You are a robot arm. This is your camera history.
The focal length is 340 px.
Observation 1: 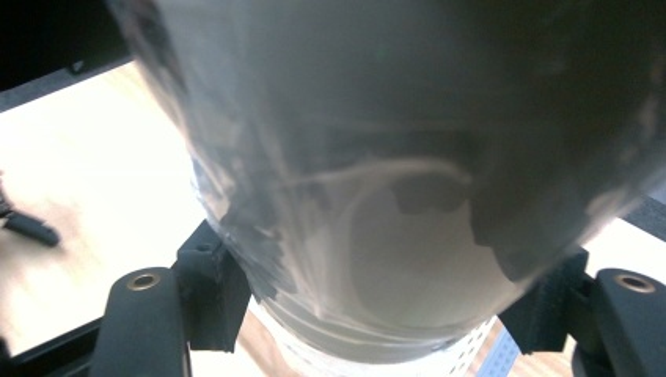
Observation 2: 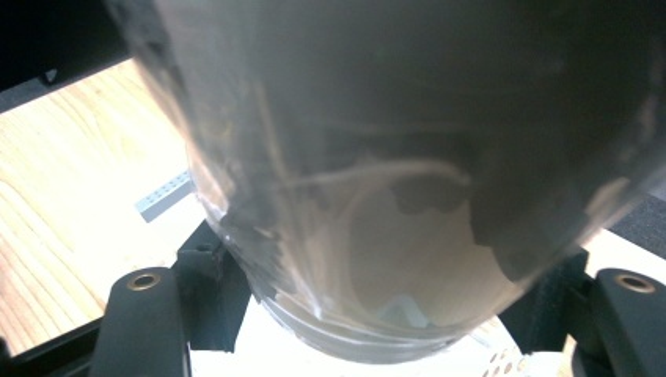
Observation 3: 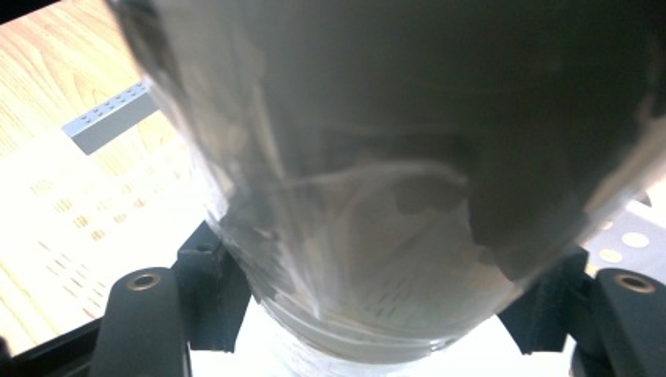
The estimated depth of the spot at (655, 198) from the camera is 23.3 cm.
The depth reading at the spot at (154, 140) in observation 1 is 39.9 cm.
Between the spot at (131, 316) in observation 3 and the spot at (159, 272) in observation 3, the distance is 1.2 cm.
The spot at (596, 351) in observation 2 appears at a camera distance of 6.4 cm.
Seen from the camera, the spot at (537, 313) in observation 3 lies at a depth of 7.4 cm.
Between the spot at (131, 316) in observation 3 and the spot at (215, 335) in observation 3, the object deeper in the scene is the spot at (215, 335) in observation 3.
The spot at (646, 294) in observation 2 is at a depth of 6.0 cm.
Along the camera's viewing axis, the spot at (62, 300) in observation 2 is 26.7 cm out.
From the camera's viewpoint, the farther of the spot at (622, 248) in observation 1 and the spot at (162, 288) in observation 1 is the spot at (622, 248) in observation 1.
